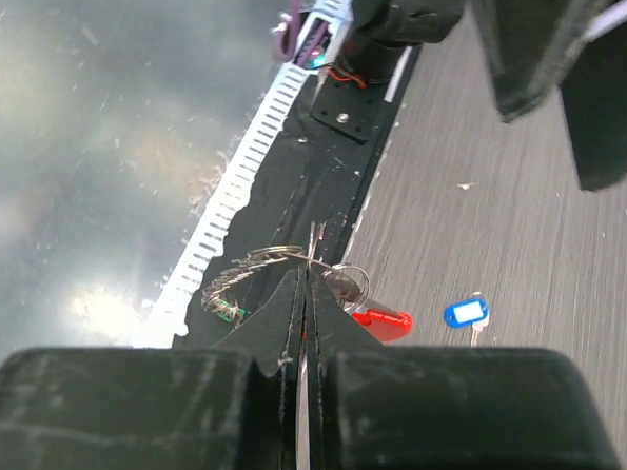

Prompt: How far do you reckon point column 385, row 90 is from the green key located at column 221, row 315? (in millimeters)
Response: 305 millimeters

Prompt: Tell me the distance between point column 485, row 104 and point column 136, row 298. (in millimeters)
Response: 449 millimeters

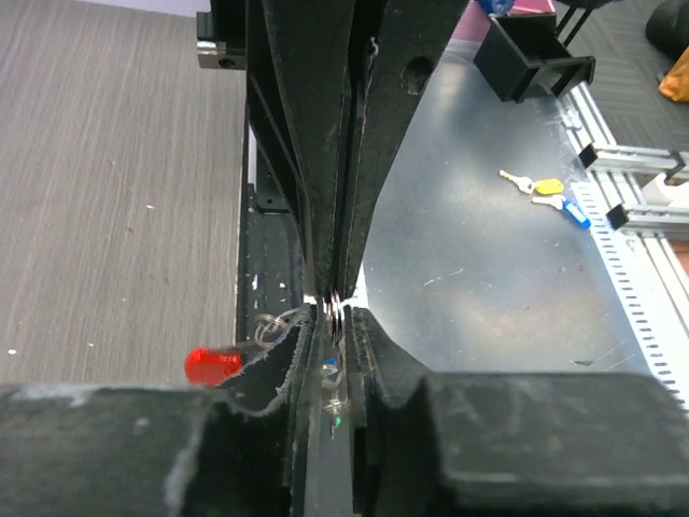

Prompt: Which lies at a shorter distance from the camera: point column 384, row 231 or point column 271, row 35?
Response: point column 271, row 35

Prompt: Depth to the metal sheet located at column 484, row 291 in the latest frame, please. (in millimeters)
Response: 494 millimeters

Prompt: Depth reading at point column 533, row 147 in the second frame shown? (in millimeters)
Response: 639 millimeters

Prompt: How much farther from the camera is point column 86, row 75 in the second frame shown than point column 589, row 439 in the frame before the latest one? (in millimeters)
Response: 500 millimeters

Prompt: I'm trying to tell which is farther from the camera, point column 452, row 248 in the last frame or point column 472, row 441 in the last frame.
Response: point column 452, row 248 in the last frame

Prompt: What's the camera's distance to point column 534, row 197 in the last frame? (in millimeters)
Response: 584 millimeters

